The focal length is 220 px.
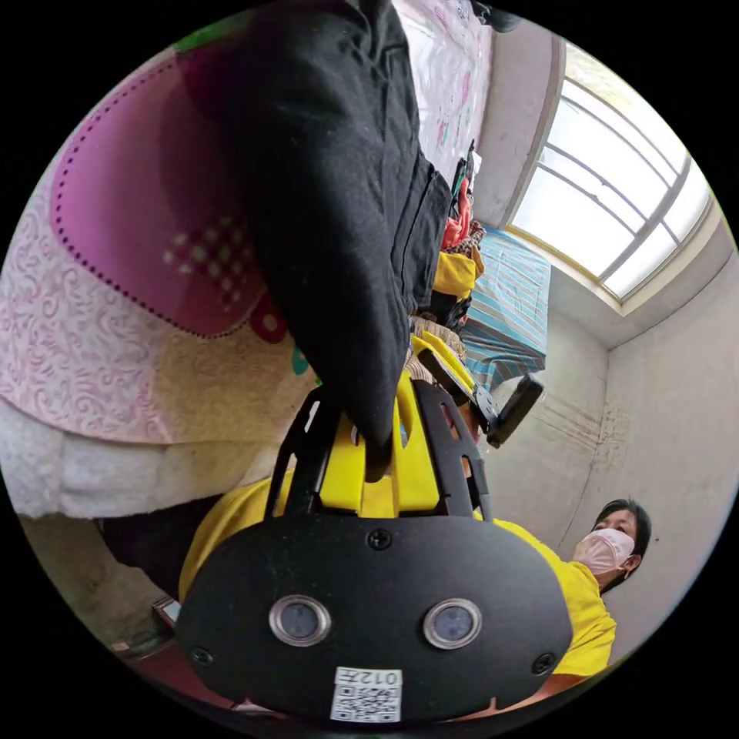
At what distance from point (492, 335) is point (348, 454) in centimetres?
136.4

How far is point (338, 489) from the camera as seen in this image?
65mm

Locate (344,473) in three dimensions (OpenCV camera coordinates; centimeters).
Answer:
(-1.0, 3.3, 7.0)

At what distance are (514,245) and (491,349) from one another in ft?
3.396

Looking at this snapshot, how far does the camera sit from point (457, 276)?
2.219 feet

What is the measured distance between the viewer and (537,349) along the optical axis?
1.153 m

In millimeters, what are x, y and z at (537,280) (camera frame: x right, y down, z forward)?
(1301, -754, 1308)

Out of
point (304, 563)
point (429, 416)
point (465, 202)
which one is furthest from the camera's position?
point (465, 202)

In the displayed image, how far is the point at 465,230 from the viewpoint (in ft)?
2.434

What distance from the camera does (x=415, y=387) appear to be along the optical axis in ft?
0.356

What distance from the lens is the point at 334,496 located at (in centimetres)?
6.3

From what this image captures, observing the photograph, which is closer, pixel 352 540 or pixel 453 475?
pixel 352 540

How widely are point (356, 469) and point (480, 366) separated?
49.91 inches

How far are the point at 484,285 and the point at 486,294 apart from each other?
7.1cm

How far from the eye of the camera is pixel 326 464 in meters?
0.072

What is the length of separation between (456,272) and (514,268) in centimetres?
108.7

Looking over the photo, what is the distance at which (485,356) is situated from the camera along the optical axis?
1.175m

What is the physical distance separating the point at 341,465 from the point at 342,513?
0.057 ft

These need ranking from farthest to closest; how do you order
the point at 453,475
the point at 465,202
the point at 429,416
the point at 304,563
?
the point at 465,202
the point at 429,416
the point at 453,475
the point at 304,563

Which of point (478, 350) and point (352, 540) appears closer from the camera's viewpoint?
point (352, 540)

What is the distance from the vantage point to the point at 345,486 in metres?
0.066

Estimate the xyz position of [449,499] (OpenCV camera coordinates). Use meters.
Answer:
(0.025, 0.039, 0.060)

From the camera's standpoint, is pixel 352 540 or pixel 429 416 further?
pixel 429 416
